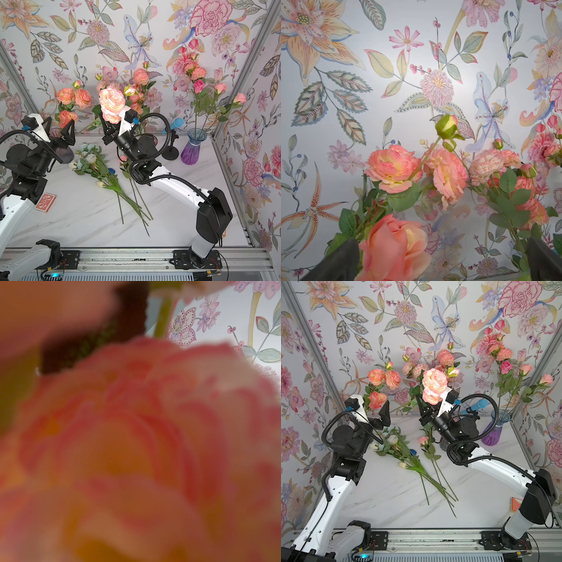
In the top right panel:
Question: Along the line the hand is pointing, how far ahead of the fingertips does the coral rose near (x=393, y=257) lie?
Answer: 3.6 cm

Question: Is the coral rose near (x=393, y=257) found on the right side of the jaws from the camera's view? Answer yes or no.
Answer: No

